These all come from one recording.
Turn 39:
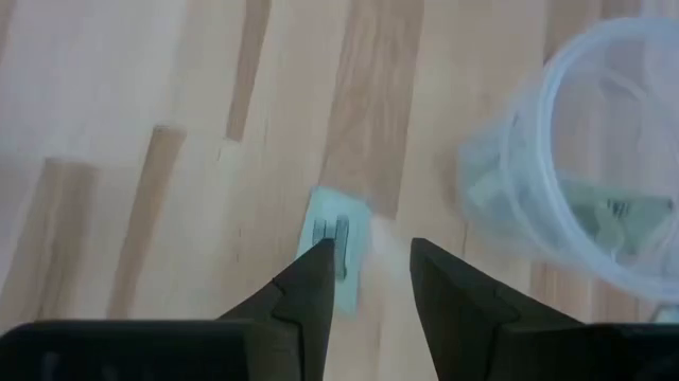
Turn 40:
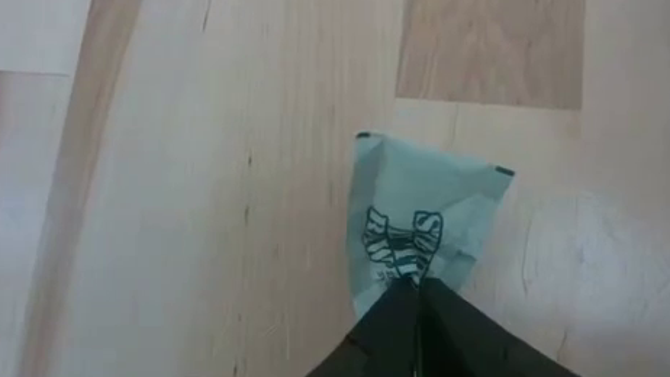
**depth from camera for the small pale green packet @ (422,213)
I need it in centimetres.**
10.2 centimeters

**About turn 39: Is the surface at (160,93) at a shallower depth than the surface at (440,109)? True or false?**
true

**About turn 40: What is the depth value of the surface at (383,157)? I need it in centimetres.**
10.5 centimeters

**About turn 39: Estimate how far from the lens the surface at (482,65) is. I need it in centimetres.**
21.8 centimeters

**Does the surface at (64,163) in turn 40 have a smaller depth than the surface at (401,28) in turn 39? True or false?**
true

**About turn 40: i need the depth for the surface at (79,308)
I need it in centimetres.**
10.9 centimeters

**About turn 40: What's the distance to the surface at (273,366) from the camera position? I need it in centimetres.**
10.0 centimeters

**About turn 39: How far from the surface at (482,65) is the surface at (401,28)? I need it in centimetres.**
5.7 centimeters

